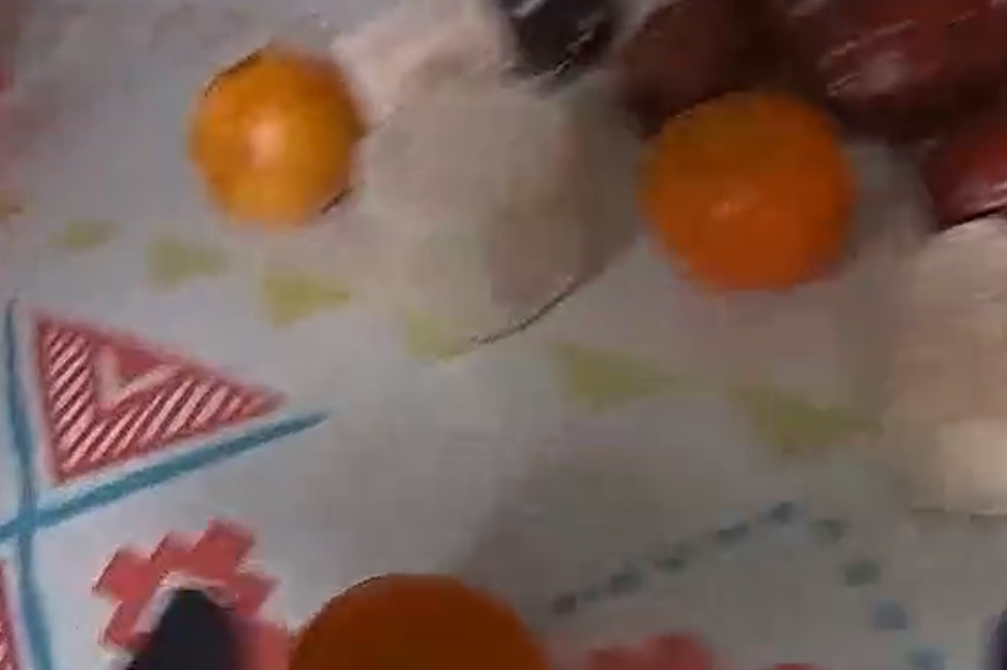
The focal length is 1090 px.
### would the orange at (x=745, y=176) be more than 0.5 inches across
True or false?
True.

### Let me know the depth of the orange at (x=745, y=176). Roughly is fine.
~6 inches.

